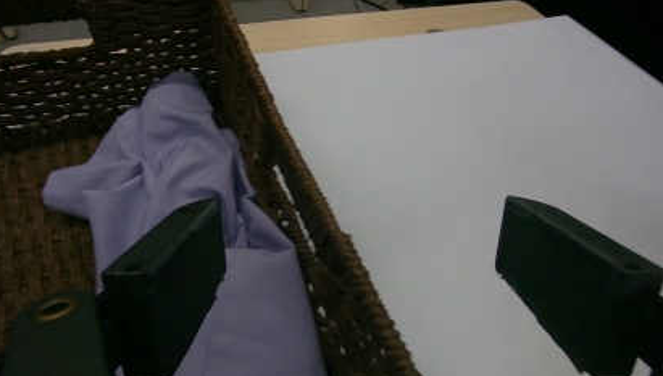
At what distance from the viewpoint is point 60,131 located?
0.956 feet

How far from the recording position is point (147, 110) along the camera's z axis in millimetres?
273

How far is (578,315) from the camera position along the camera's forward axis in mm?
63

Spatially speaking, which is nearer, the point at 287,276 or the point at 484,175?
the point at 287,276

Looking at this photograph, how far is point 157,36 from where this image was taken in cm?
27.8

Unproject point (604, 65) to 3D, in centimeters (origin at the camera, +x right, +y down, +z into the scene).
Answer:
(40.1, -18.0, 50.8)

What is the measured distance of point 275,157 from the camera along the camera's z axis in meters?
0.206

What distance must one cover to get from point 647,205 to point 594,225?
0.078 metres

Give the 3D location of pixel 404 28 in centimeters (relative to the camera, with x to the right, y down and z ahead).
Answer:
(10.9, -24.0, 52.5)

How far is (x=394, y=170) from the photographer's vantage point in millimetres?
331

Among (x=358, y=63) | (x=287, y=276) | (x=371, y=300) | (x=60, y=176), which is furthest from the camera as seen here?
(x=358, y=63)

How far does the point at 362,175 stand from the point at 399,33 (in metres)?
0.298

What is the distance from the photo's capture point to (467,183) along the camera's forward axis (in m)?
0.336

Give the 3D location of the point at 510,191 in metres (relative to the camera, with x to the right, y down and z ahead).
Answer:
(0.174, 0.003, 0.337)

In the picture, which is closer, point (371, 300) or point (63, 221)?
point (371, 300)

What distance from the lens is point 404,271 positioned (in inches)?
10.68

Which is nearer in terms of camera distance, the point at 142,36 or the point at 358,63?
the point at 142,36

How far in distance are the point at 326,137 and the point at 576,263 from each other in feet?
0.954

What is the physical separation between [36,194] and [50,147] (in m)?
0.046

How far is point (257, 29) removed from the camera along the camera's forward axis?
0.469 m

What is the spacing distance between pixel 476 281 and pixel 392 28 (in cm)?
39.8

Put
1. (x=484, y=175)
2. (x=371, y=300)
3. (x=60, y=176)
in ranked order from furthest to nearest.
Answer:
1. (x=484, y=175)
2. (x=60, y=176)
3. (x=371, y=300)

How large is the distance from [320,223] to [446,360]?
0.152 m
